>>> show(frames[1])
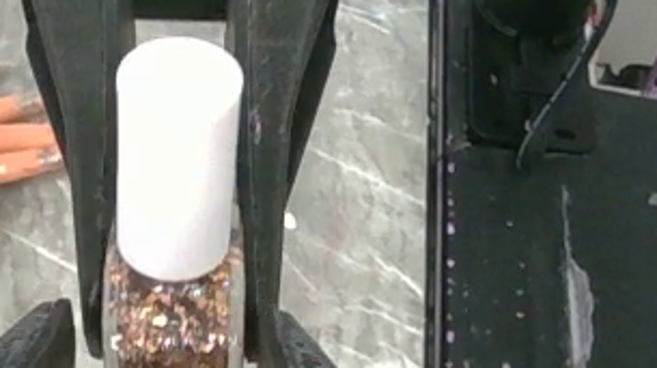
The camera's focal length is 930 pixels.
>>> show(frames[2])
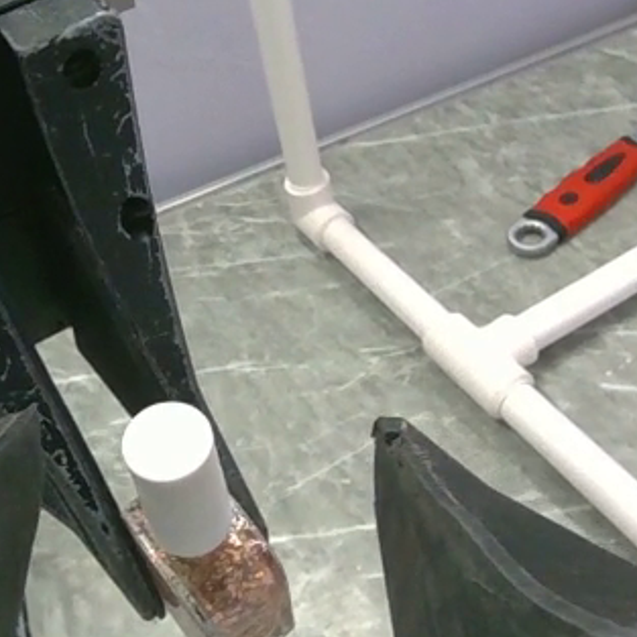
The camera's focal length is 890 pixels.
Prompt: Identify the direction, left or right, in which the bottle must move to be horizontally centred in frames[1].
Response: right

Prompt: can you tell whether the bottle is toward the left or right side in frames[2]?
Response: left

